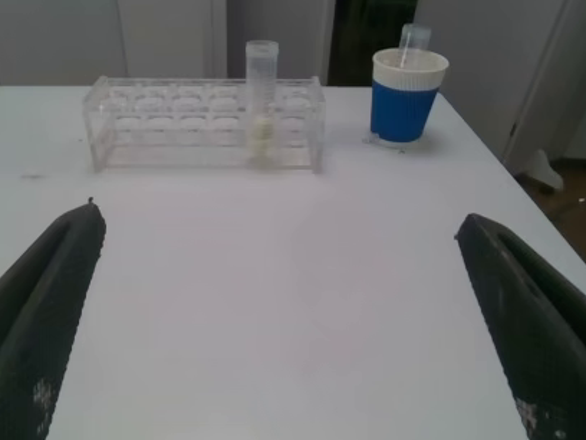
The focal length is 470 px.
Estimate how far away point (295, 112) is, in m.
0.475
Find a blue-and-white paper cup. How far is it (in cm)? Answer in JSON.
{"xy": [407, 86], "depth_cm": 47.9}
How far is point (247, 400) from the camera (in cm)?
27.9
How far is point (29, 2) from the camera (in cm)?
126.3
